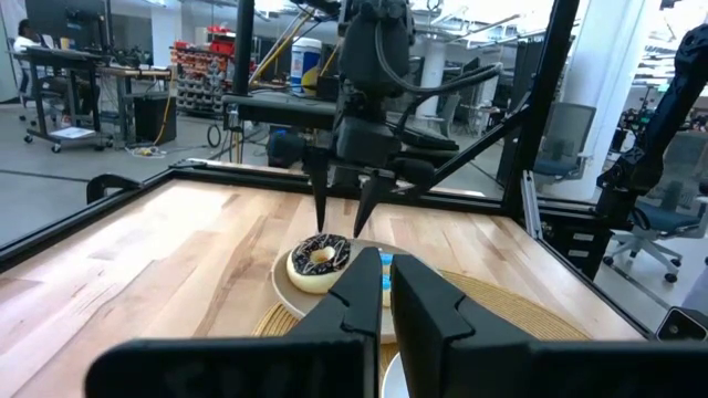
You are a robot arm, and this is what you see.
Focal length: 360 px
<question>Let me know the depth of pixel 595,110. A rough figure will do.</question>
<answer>Pixel 595,110 sits about 11 ft away.</answer>
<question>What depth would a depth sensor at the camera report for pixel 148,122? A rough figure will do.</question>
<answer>Approximately 13 ft.</answer>
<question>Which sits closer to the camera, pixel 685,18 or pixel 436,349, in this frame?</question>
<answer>Going with pixel 436,349.</answer>
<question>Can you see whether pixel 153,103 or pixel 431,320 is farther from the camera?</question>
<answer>Pixel 153,103, I'd say.</answer>
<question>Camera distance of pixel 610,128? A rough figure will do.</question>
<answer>The depth is 11 ft.</answer>
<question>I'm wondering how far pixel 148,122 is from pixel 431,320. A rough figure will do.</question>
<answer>About 15 ft apart.</answer>
